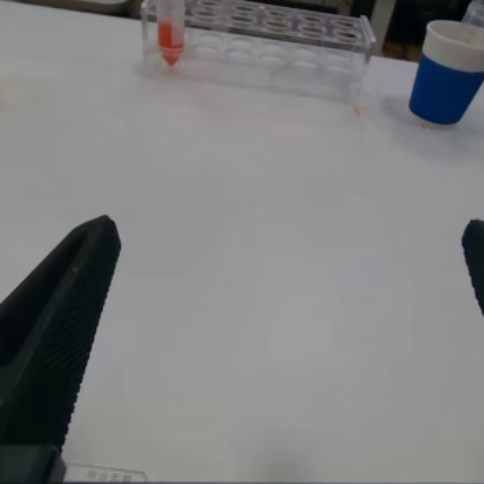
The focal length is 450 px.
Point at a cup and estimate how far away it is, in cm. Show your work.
Location: (464, 48)
Edge pixels: (419, 67), (483, 81)
Apparent size = sqrt((483 - 419)^2 + (81 - 67)^2) = 66 px
Physical size ≈ 6.5 cm
Distance = focal length * physical size / apparent size = 450 * 6.5 / 66 = 44.3 cm
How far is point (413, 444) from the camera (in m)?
0.233
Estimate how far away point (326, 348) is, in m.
0.269
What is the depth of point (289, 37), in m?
0.476
